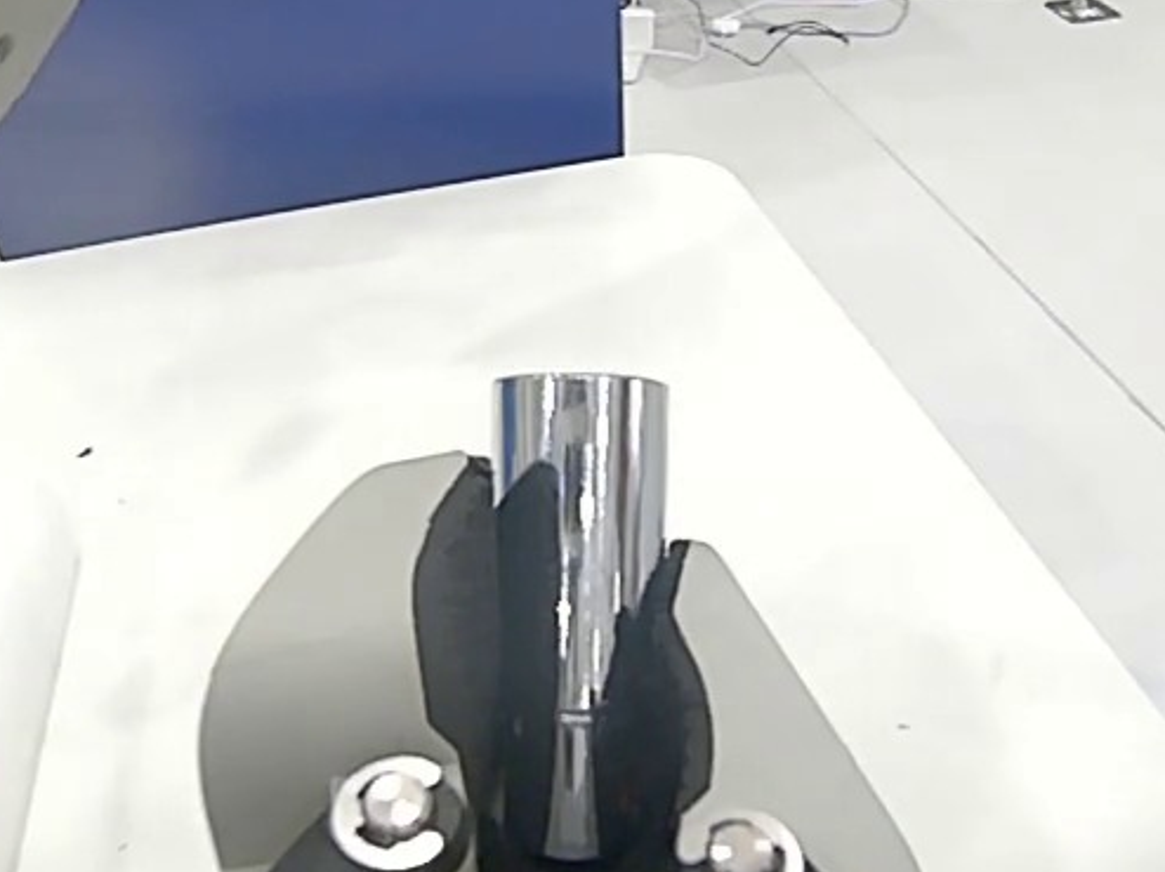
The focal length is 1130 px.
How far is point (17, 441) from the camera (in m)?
0.504
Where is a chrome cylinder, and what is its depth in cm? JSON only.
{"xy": [578, 463], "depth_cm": 11.8}
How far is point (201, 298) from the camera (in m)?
0.583
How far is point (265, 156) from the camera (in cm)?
66.8
